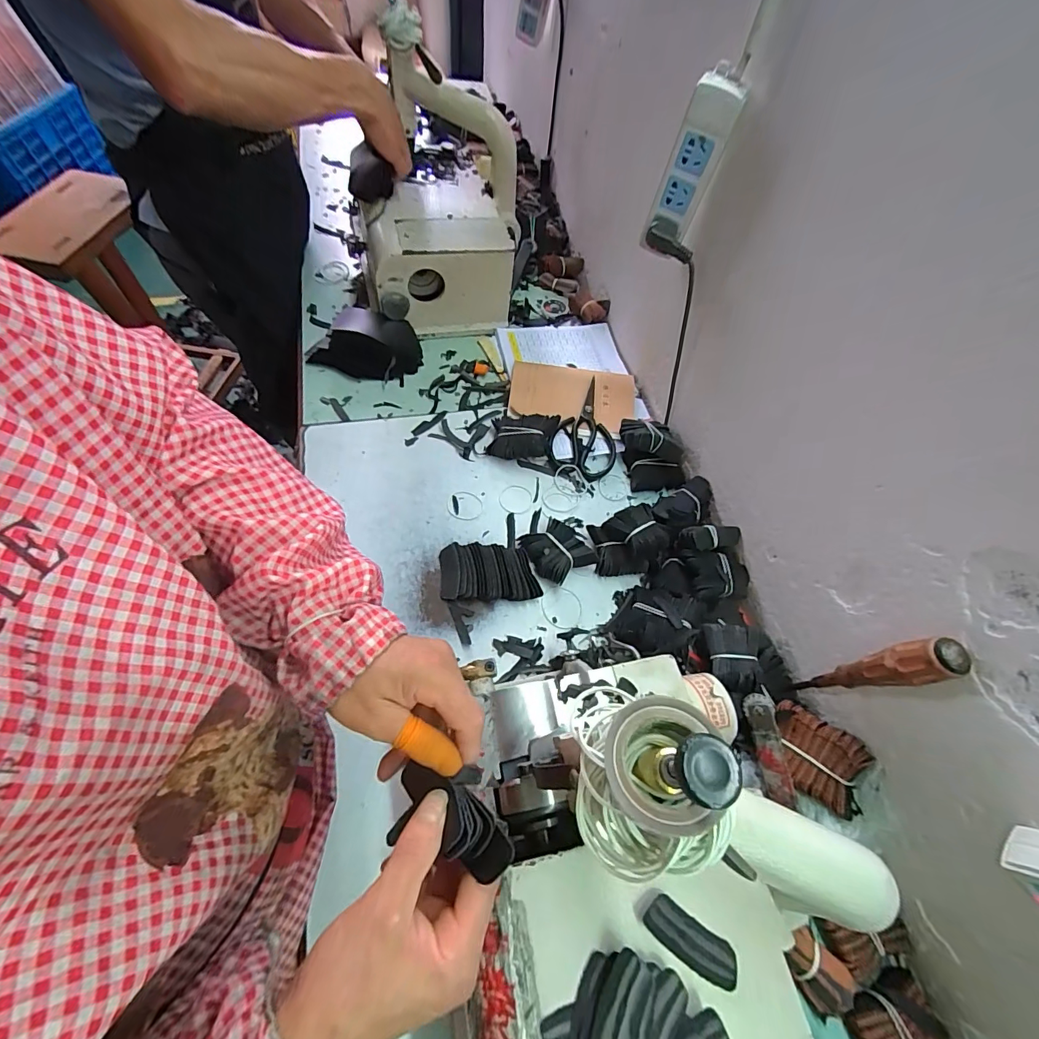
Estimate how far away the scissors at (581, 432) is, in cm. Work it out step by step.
Edge pixels: (594, 377), (594, 483)
Real span parallel to the image plane ~ 16.4 cm
Apparent span = 483 - 377 = 106 px
Focal length ~ 440 px
Depth = focal length * real span / apparent span = 440 * 16.4 / 106 = 68.1 cm
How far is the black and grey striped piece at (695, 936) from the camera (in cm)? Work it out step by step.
Edge pixels: (643, 907), (737, 979)
Real span parallel to the image plane ~ 8.1 cm
Apparent span = sqrt((737 - 643)**2 + (979 - 907)**2) = 118 px
Depth = focal length * real span / apparent span = 440 * 8.1 / 118 = 30.2 cm
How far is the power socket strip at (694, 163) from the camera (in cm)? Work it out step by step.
Edge pixels: (730, 67), (660, 254)
Real span parallel to the image plane ~ 23.0 cm
Apparent span = sqrt((730 - 660)**2 + (254 - 67)**2) = 200 px
Depth = focal length * real span / apparent span = 440 * 23.0 / 200 = 50.6 cm
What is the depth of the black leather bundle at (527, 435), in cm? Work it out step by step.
Edge pixels: (485, 452), (560, 420)
Real span parallel to the image plane ~ 12.2 cm
Apparent span = sqrt((560 - 485)**2 + (452 - 420)**2) = 82 px
Depth = focal length * real span / apparent span = 440 * 12.2 / 82 = 65.5 cm
